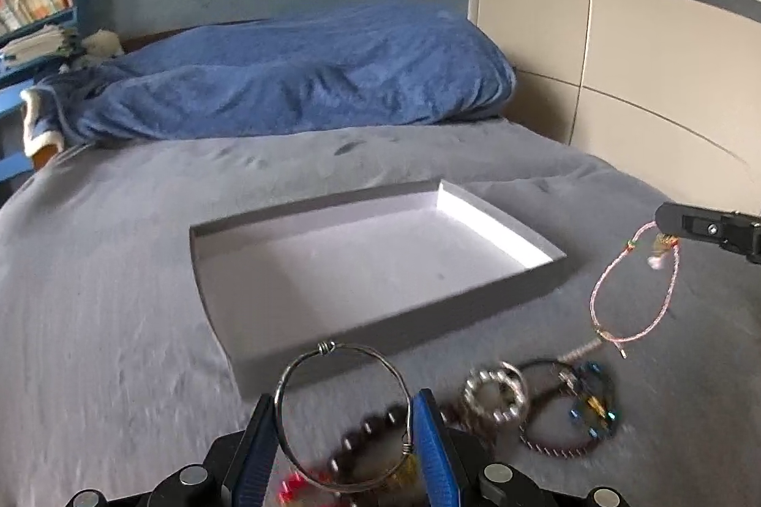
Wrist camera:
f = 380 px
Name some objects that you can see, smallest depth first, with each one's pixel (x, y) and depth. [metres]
1. white open box: [390, 269], 0.328 m
2. blue blanket: [393, 64], 0.882 m

